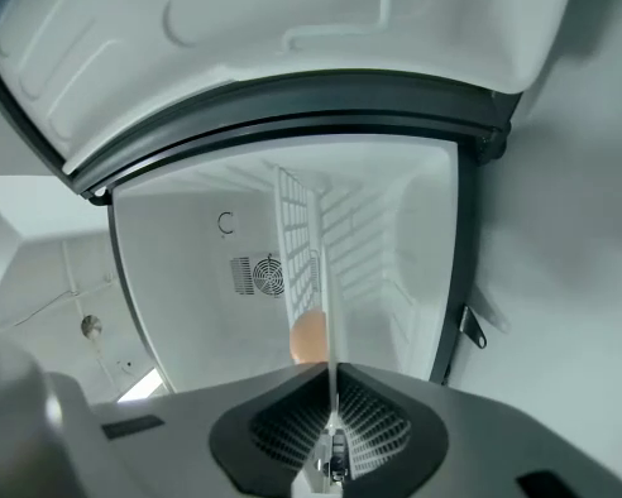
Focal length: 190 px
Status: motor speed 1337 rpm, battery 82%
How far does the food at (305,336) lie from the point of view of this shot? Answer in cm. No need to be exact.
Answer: 14
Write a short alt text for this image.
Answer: A robot gripper reaching into an open white compartment with a rack and a rounded orange-tan object.
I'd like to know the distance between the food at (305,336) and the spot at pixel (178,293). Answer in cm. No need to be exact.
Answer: 30
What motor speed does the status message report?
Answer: 1337 rpm
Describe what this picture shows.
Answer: A gripper with dark, ridged fingers is in front of an open, white-lined compartment with a white rack and a round vent inside, and a smooth orange-tan rounded object is near the fingertips.
